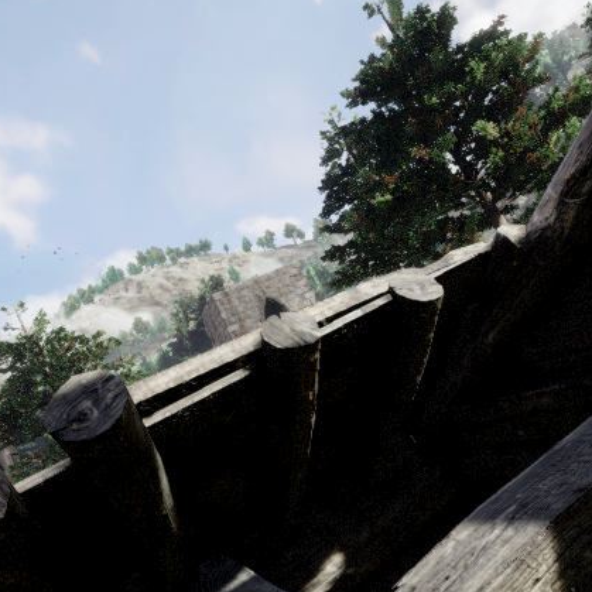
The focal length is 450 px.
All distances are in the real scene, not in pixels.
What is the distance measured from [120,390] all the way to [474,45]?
33.6 feet

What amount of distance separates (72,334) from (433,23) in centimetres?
1259

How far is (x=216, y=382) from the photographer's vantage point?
2085 millimetres

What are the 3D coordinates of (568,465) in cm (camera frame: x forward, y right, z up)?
(199, 118, -74)

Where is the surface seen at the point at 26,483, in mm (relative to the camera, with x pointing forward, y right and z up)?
(1678, -1043, -724)

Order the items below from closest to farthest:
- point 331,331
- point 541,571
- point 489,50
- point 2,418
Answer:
point 541,571
point 331,331
point 489,50
point 2,418

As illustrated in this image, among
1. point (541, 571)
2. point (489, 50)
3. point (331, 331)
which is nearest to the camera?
point (541, 571)

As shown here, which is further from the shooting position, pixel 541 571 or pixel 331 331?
pixel 331 331

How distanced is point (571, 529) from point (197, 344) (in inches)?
2527

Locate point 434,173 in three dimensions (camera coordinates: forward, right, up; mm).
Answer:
(8895, 2638, 2358)

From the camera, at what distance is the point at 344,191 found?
17.6 metres

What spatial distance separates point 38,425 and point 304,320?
12.7 meters

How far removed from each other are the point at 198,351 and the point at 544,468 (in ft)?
210

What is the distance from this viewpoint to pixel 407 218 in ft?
35.3

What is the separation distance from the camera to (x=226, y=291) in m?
26.3

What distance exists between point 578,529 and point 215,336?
90.7 feet

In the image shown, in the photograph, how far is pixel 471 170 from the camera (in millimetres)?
9840

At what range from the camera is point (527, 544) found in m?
1.57

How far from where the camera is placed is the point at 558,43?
80.8 metres

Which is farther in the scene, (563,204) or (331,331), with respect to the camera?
(563,204)

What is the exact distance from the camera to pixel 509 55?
7.84m

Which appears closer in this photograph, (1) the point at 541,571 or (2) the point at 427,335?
(1) the point at 541,571

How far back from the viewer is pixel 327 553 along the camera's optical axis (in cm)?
370
